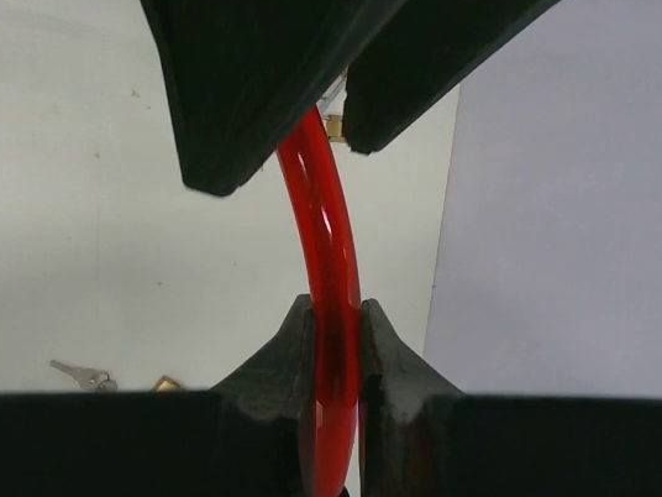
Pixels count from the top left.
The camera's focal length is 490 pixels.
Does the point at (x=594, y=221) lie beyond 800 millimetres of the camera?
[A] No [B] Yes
A
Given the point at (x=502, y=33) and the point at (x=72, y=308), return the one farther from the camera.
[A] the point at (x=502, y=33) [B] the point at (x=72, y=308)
B
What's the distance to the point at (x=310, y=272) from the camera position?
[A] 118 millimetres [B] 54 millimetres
A
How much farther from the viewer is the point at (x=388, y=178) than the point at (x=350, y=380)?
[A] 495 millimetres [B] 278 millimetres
A
